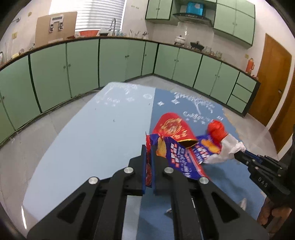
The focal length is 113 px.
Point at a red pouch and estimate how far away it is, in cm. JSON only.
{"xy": [173, 129], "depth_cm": 23.7}
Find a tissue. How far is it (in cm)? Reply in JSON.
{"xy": [230, 147], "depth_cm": 16.1}
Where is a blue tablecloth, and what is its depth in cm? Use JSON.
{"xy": [92, 138], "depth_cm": 23.1}
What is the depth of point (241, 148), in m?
0.15
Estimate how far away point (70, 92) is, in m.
1.10
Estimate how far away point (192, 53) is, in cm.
170.1
